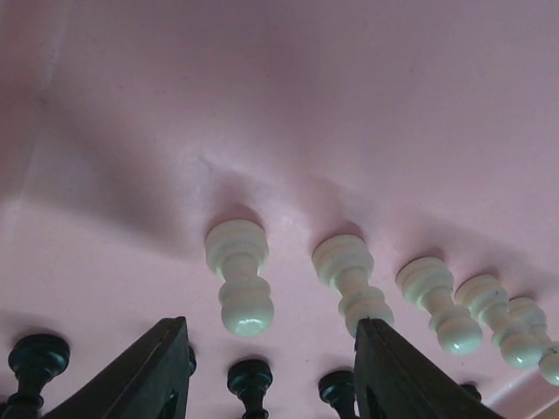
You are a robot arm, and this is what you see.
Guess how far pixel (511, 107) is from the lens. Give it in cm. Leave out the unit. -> 10.1
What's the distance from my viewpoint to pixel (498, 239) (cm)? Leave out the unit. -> 12.8
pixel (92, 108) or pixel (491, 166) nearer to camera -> pixel (92, 108)
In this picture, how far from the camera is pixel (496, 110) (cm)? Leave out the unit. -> 10.0
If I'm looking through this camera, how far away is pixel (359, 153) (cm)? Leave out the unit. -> 10.0
